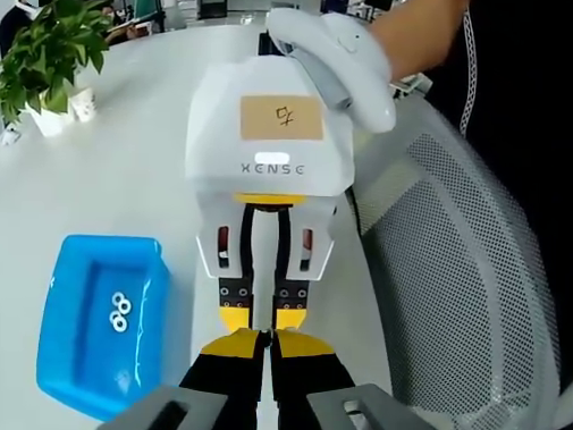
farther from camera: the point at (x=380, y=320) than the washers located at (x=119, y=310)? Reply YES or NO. YES.
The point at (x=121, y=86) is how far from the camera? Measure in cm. Its depth is about 49.4 cm.
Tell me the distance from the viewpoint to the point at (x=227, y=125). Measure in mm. The point at (x=227, y=125) sits about 70 mm away.
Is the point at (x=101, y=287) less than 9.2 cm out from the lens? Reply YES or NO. NO.
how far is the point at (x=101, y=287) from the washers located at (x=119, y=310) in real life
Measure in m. Roughly 0.039 m.
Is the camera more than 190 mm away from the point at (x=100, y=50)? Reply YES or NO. YES.
